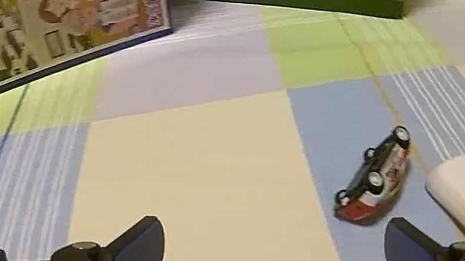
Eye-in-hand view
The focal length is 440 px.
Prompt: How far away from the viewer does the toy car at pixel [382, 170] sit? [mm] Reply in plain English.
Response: The depth of the toy car at pixel [382, 170] is 222 mm.

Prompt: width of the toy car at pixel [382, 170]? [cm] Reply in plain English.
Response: Edge to edge, the toy car at pixel [382, 170] spans 2.3 cm.

